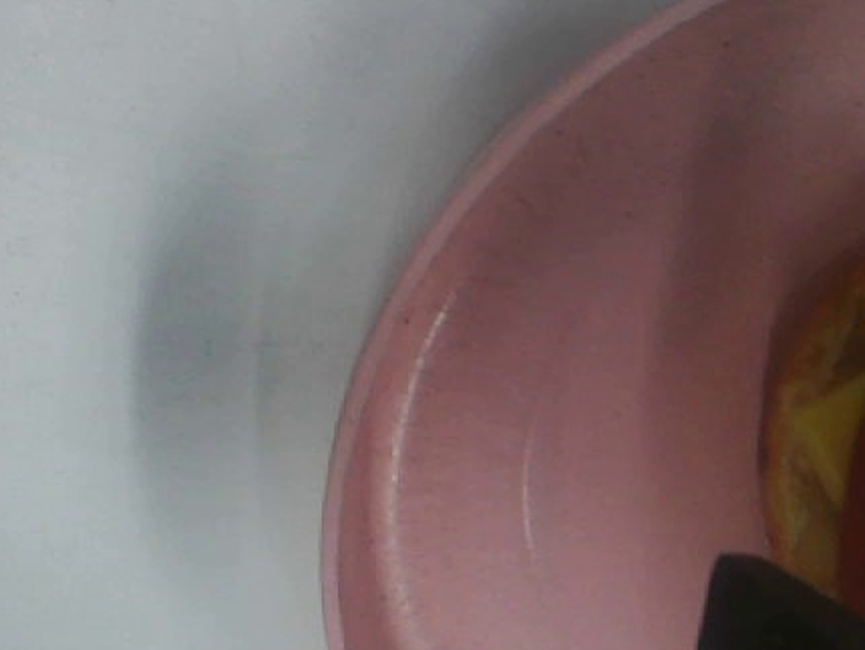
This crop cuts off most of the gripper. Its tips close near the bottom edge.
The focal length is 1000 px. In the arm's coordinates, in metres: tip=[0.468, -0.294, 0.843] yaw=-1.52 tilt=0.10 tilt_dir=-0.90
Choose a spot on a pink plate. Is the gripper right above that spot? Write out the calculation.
Pink plate: pixel (546, 473)
Spot straight below the gripper: (272, 400)
Gap right in the picture ~ 0.055 m
Gap up in the picture ~ -0.016 m
Picture right, in the arm's axes = (cos(yaw), sin(yaw)) = (cos(-1.52), sin(-1.52)) = (0.051, -0.999)
Picture up, in the arm's axes = (-sin(yaw), cos(yaw)) = (0.999, 0.051)
Move = gap right * picture right + gap up * picture up = 0.055 * (0.051, -0.999) + (-0.016) * (0.999, 0.051) = (-0.013, -0.056) m
Goal = tip + move = (0.468, -0.294) + (-0.013, -0.056) = (0.455, -0.350) m
Distance to move = sqrt((-0.013)**2 + (-0.056)**2) = 0.057 m
Lined up (within 0.02 m)? 0.057 >= 0.02, so no
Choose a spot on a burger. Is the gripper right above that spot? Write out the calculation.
Burger: pixel (863, 479)
Spot straight below the gripper: (272, 400)
Gap right in the picture ~ 0.092 m
Gap up in the picture ~ 0.001 m
Picture right, in the arm's axes = (cos(yaw), sin(yaw)) = (cos(-1.52), sin(-1.52)) = (0.051, -0.999)
Picture up, in the arm's axes = (-sin(yaw), cos(yaw)) = (0.999, 0.051)
Move = gap right * picture right + gap up * picture up = 0.092 * (0.051, -0.999) + 0.001 * (0.999, 0.051) = (0.006, -0.092) m
Goal = tip + move = (0.468, -0.294) + (0.006, -0.092) = (0.474, -0.386) m
Distance to move = sqrt(0.006**2 + (-0.092)**2) = 0.092 m
Lined up (within 0.02 m)? 0.092 >= 0.02, so no
